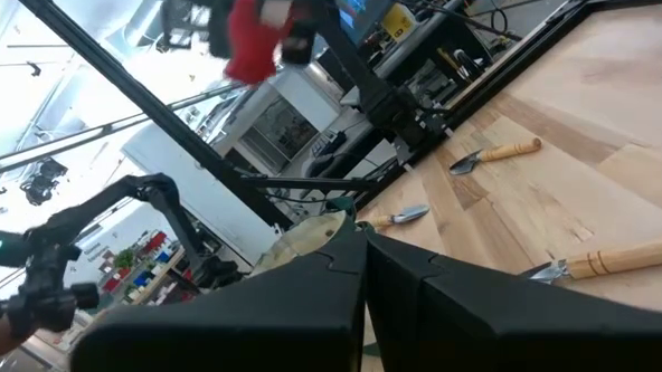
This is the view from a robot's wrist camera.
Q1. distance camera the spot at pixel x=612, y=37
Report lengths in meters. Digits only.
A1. 0.517

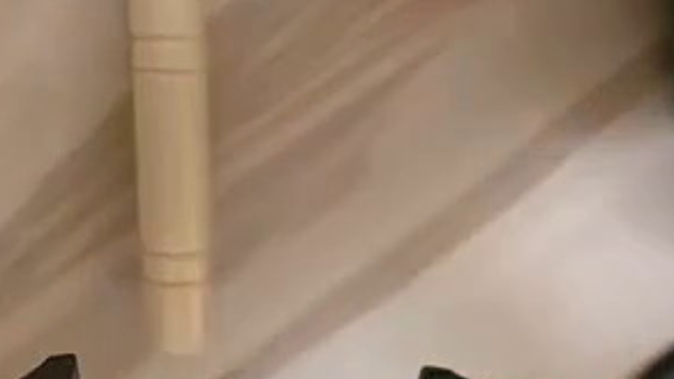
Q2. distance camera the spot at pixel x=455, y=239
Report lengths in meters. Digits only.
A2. 0.250

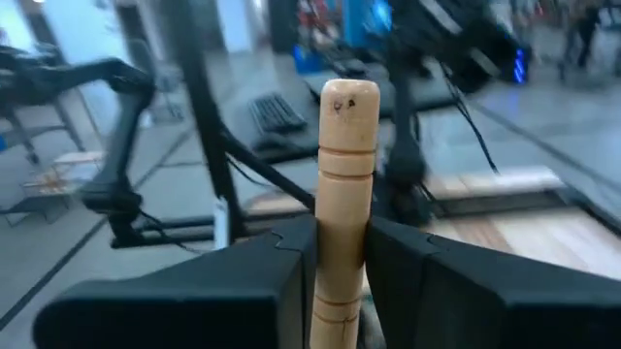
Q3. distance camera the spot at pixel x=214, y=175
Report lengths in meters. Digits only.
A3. 0.610

